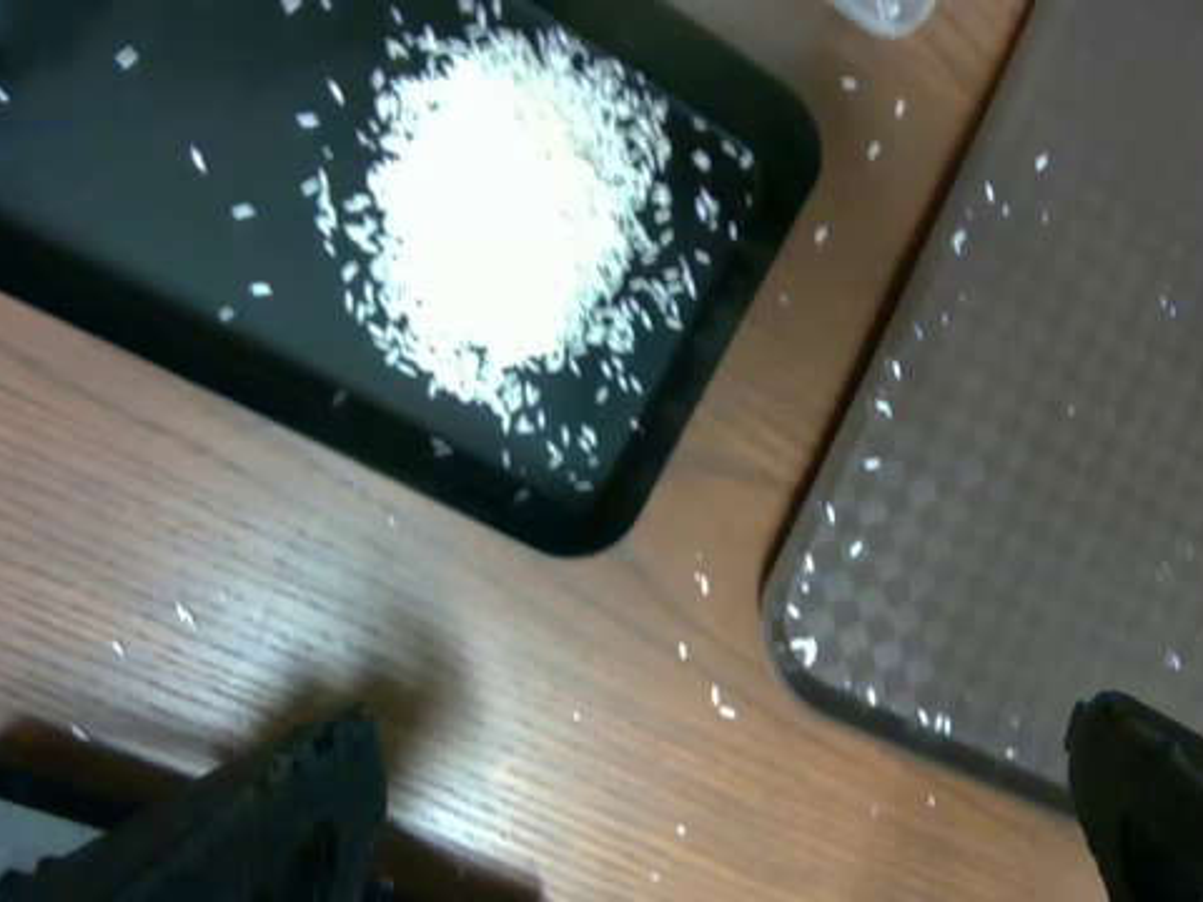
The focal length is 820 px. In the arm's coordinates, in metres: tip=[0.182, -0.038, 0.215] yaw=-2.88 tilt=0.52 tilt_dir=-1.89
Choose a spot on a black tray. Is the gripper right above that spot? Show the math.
Black tray: pixel (71, 209)
Spot straight below the gripper: (542, 522)
Offset right in the image ≈ -0.151 m
Offset up in the image ≈ 0.106 m
Image right, in the arm's axes = (cos(yaw), sin(yaw)) = (cos(-2.88), sin(-2.88)) = (-0.966, -0.259)
Image up, in the arm's axes = (-sin(yaw), cos(yaw)) = (0.259, -0.966)
Move = offset right × image right + offset up × image up = -0.151 × (-0.966, -0.259) + 0.106 × (0.259, -0.966) = (0.173, -0.063) m
Goal = tip + move = (0.182, -0.038) + (0.173, -0.063) = (0.355, -0.101) m
Length of the move = √(0.173² + (-0.063)²) = 0.184 m
Lined up (within 0.02 m)? 0.184 ≥ 0.02, so no
